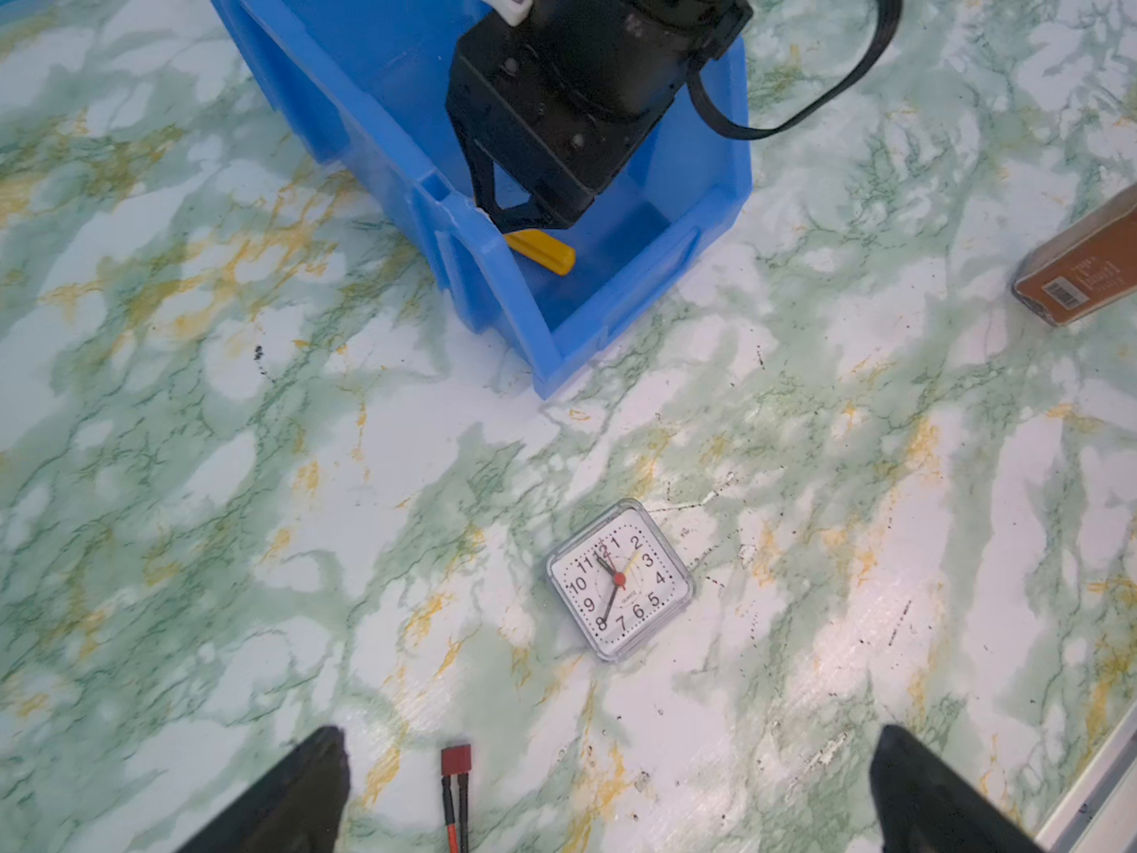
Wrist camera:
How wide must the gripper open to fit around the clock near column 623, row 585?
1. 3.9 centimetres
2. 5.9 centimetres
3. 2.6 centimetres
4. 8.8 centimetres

2. 5.9 centimetres

